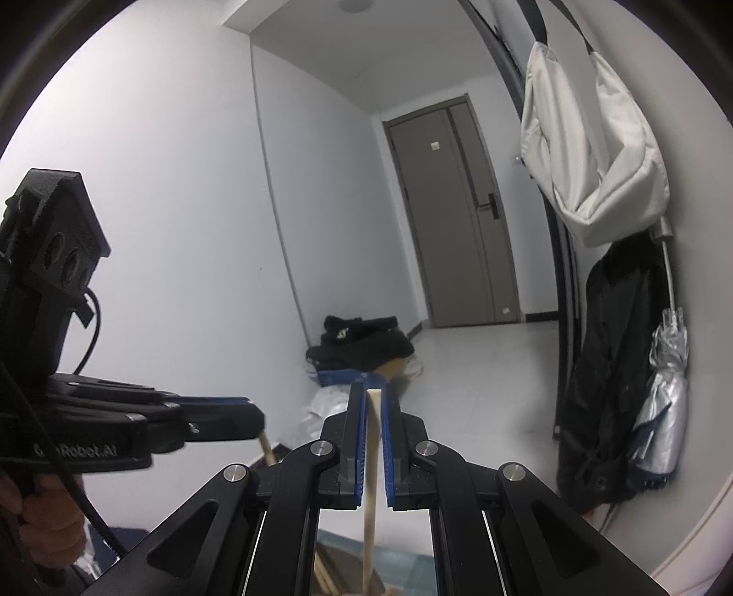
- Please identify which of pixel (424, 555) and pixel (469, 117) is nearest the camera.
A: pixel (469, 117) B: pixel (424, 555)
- B
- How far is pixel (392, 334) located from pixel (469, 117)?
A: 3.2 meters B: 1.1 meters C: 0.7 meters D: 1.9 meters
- D
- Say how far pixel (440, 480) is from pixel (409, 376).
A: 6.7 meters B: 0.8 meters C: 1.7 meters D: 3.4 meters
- C
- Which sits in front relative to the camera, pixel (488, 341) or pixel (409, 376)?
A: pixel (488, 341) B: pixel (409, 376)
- B
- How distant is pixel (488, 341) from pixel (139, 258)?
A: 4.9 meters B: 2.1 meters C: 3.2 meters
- B
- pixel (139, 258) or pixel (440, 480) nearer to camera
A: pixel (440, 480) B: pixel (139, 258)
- A
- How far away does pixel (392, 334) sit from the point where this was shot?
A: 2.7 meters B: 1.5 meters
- B
